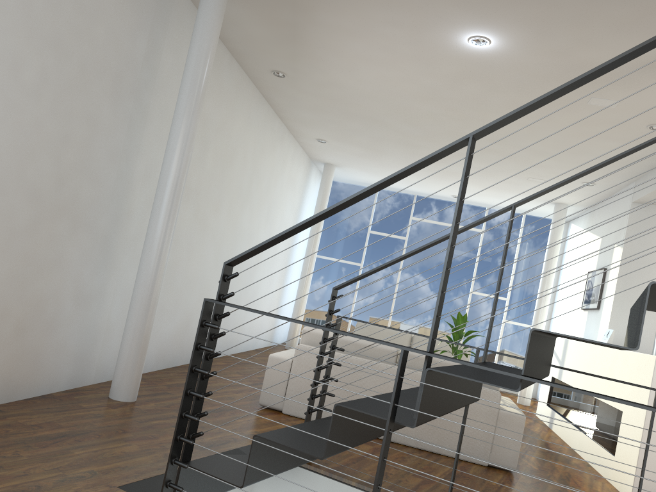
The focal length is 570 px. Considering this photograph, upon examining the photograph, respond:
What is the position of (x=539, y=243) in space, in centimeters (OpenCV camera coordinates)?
(287, -24, 773)

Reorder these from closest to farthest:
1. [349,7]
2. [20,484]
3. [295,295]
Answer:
[20,484] < [349,7] < [295,295]

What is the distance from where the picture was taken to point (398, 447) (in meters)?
3.35

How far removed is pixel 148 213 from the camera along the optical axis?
354cm

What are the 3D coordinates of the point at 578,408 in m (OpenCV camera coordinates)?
(2.04, 1.20, 4.62)

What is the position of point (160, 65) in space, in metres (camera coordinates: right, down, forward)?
(-0.98, -1.15, 3.34)

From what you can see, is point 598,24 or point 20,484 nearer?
point 20,484

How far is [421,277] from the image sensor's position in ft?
26.1

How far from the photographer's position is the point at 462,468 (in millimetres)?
3180

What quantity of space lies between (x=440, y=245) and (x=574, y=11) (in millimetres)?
5275

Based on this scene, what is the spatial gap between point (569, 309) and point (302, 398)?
4371mm

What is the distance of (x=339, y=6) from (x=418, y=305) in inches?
207

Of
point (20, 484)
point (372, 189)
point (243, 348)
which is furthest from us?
point (243, 348)

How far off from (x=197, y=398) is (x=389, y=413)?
699mm

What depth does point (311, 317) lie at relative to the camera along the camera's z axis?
8.15 m

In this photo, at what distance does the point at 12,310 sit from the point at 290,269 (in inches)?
191

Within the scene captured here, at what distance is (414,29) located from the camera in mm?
3304

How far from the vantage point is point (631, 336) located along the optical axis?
174 cm

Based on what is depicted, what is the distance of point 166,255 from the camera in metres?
3.16

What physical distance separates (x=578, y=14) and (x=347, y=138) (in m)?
3.23

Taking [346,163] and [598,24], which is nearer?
[598,24]

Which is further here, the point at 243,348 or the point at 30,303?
the point at 243,348

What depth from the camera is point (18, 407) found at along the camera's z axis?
260 centimetres
